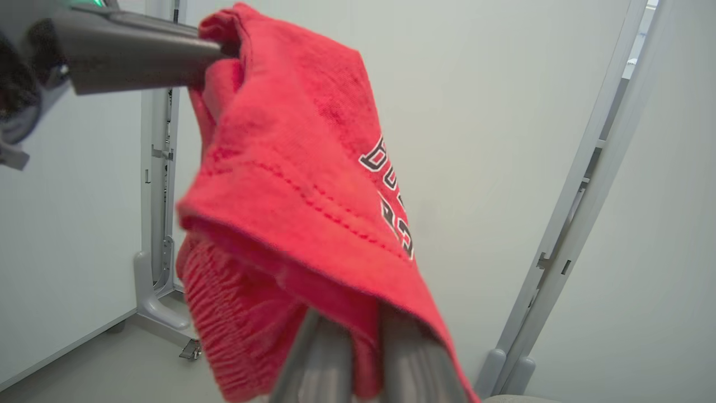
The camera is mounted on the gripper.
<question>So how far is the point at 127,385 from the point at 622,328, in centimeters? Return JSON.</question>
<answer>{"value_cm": 113.9}</answer>
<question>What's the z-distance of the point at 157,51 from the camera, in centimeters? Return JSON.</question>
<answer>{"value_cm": 10.2}</answer>
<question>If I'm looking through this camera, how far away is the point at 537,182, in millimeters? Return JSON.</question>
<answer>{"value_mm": 576}</answer>
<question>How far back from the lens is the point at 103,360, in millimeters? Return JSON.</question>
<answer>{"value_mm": 656}</answer>
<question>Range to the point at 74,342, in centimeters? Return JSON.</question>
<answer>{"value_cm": 58.9}</answer>
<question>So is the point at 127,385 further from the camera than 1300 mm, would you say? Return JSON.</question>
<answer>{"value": false}</answer>
